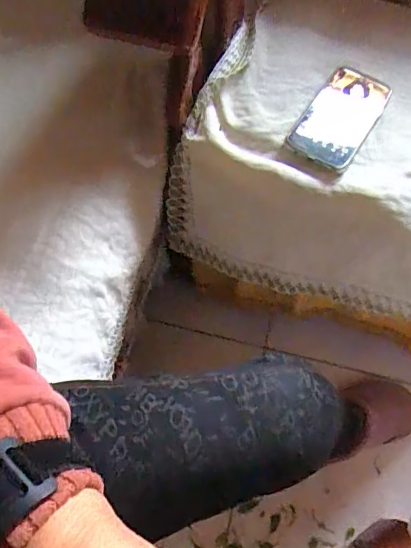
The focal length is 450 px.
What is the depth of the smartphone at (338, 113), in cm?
57.0
